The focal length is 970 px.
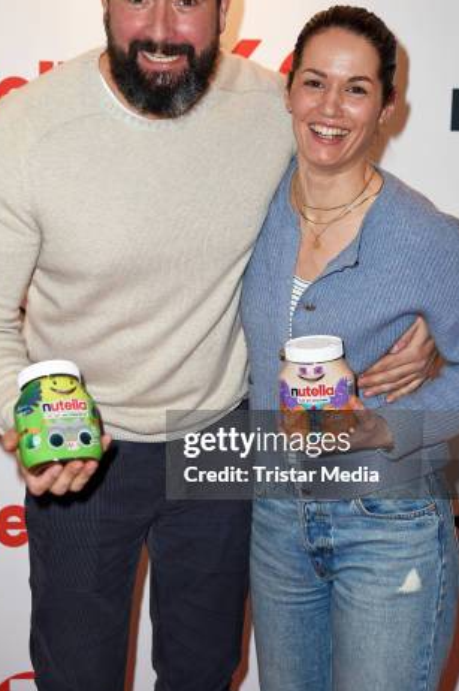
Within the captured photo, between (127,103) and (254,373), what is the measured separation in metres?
0.47

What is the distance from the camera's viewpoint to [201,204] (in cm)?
151

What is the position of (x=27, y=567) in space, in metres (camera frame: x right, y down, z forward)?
(-0.45, 0.49, 2.18)

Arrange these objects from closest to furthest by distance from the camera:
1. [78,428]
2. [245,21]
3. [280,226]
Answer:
[78,428] → [280,226] → [245,21]

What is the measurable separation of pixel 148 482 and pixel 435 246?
0.62 metres

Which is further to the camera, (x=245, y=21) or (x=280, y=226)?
(x=245, y=21)

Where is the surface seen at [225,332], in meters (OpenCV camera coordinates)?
(-0.01, -0.02, 1.59)

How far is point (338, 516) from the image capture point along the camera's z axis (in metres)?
1.42

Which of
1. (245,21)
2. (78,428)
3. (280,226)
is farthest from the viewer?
(245,21)

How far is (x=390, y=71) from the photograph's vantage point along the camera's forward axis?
1438mm

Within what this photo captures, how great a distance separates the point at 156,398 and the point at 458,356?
0.49 metres

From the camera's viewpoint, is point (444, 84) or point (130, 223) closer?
point (130, 223)

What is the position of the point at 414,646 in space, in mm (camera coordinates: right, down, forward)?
(269, 436, 1420)

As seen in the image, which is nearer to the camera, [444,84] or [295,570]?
[295,570]

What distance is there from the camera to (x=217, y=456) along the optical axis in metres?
1.66

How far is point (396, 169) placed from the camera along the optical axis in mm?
1971

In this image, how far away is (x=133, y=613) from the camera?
7.36 ft

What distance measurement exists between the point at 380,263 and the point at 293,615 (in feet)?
1.86

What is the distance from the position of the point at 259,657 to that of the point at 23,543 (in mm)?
755

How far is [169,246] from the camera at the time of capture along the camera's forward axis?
1.50 meters

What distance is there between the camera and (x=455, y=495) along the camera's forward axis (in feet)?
7.11

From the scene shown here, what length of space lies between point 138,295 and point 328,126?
0.39 meters

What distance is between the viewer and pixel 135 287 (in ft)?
4.96
